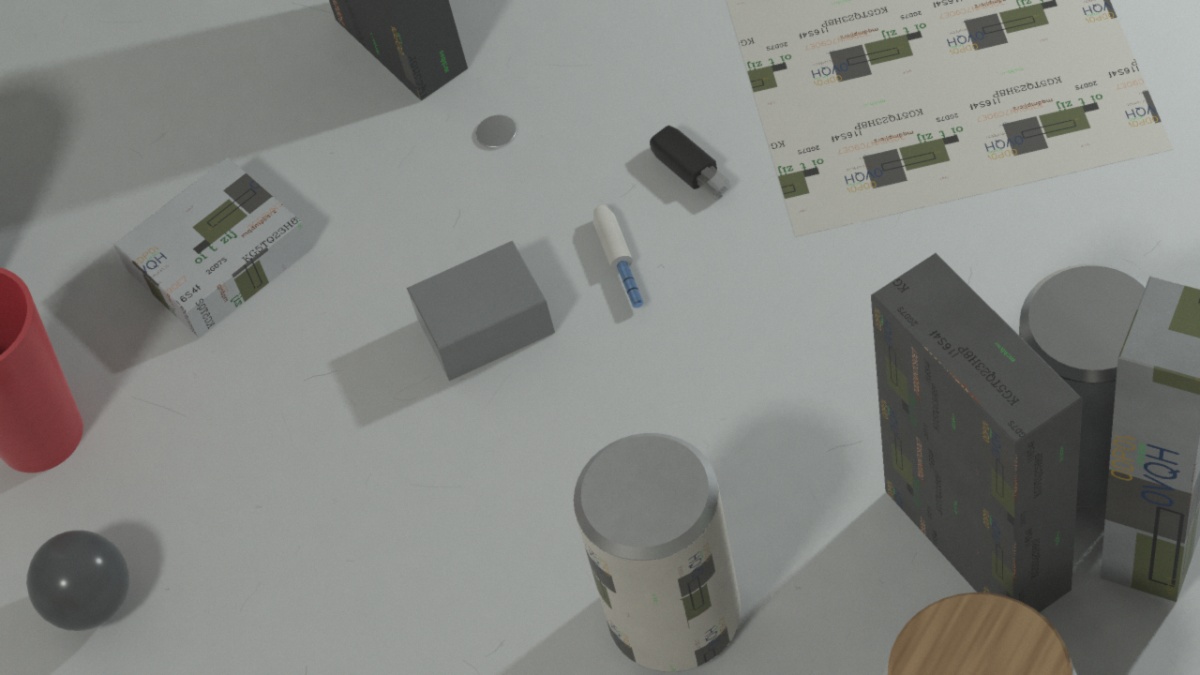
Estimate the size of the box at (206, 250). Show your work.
Actual span ~ 8.5 cm
Edges: (153, 293), (273, 198)
Apparent span = sqrt((273 - 153)**2 + (293 - 198)**2) = 153 px
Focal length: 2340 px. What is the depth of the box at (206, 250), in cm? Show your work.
Depth = focal length * actual span / apparent span = 2340 * 8.5 / 153 = 130.0 cm
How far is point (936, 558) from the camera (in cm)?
115.0
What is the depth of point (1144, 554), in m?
1.095
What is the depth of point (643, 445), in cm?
106.6
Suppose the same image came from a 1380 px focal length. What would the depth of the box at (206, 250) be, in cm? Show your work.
Depth = focal length * actual span / apparent span = 1380 * 8.5 / 153 = 76.7 cm
